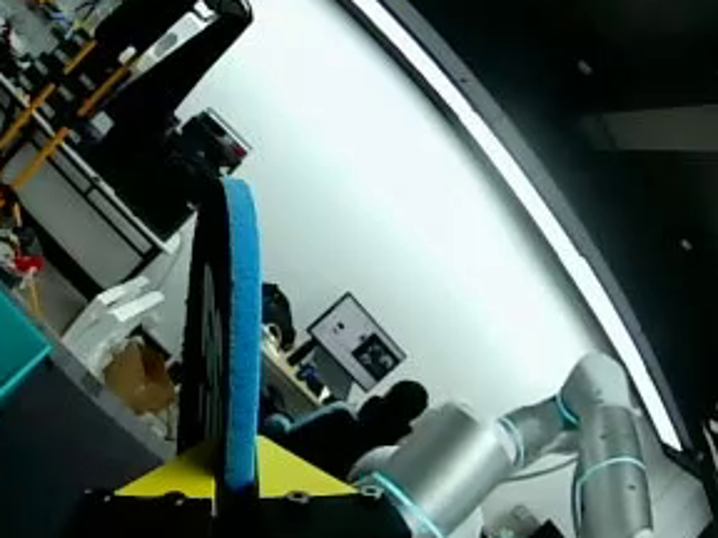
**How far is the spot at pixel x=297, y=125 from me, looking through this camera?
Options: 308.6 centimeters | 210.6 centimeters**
308.6 centimeters

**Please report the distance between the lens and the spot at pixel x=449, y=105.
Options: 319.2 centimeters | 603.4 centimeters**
319.2 centimeters

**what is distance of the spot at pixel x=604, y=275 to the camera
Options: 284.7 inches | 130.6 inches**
130.6 inches

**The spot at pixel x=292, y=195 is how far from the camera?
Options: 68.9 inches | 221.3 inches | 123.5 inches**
123.5 inches

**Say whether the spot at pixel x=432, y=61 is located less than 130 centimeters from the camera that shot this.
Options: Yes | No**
No

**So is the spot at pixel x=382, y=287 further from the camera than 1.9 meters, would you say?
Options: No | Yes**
Yes

